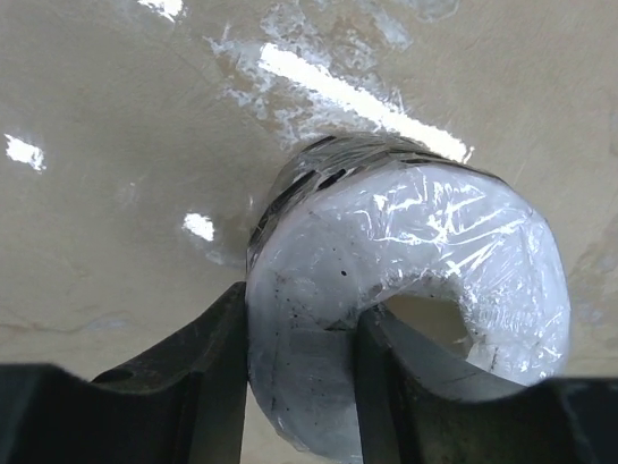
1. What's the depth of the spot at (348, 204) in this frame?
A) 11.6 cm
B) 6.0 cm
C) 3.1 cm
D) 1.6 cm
A
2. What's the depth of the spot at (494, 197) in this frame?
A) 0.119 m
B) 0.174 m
A
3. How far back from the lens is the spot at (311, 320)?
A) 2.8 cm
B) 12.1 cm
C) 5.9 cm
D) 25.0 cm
B
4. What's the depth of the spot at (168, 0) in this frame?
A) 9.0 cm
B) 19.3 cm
B
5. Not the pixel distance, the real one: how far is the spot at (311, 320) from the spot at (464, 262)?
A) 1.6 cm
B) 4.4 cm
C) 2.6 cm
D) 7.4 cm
B
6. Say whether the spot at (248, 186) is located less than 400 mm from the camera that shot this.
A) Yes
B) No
A
